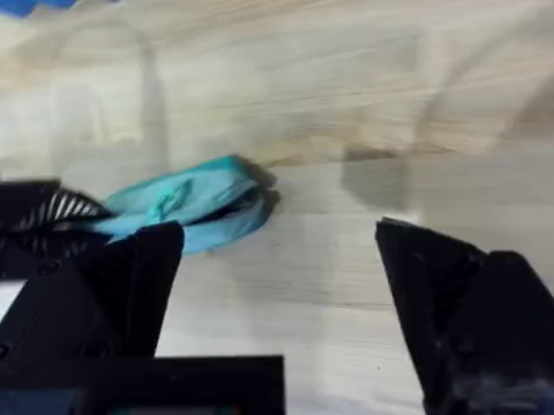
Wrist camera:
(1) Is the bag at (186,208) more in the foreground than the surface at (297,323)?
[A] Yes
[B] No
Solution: [A] Yes
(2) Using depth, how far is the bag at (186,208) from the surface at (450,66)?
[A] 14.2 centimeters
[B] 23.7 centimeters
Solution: [B] 23.7 centimeters
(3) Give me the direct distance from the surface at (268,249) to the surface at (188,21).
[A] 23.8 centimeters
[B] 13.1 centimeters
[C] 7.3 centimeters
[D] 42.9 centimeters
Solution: [A] 23.8 centimeters
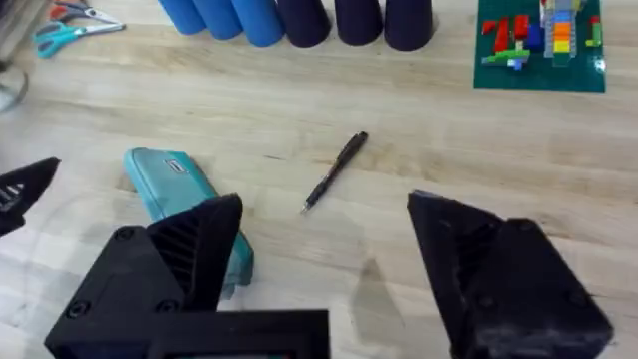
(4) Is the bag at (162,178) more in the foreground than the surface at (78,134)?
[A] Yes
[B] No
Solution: [A] Yes
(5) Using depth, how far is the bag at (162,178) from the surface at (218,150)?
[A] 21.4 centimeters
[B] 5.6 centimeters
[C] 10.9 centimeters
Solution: [C] 10.9 centimeters
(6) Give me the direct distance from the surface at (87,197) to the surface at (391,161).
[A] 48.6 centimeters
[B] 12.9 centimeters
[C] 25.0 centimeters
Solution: [A] 48.6 centimeters
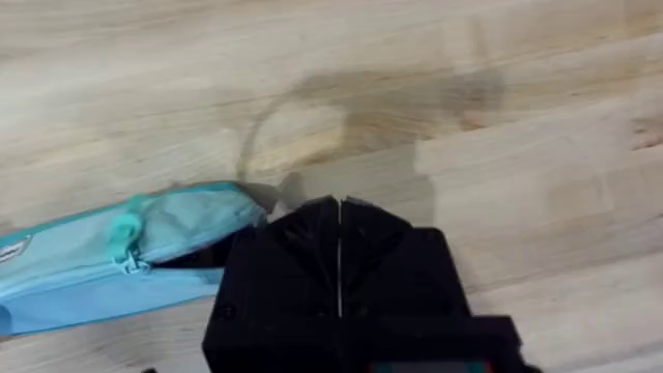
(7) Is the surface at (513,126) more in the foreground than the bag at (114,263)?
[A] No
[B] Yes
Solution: [A] No
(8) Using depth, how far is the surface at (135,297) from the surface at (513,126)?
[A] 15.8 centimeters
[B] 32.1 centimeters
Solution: [B] 32.1 centimeters
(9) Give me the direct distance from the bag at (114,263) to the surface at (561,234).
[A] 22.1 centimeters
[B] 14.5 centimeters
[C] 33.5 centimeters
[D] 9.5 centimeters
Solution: [C] 33.5 centimeters
